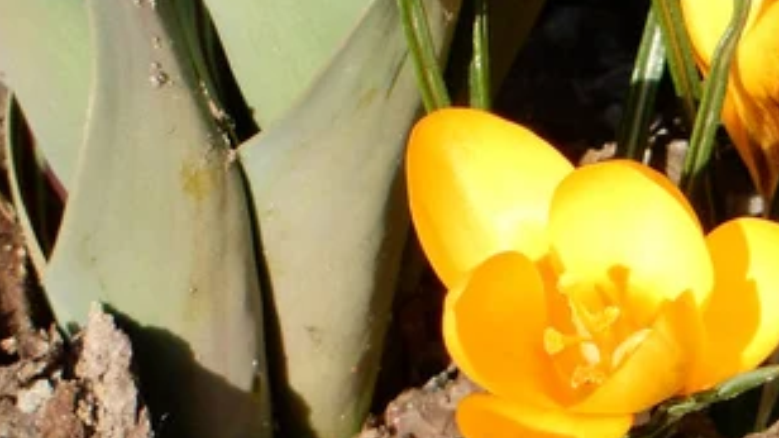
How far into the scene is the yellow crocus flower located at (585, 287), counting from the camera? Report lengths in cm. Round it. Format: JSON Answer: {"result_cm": 36}
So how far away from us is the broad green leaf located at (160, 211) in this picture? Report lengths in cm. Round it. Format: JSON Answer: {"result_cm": 38}
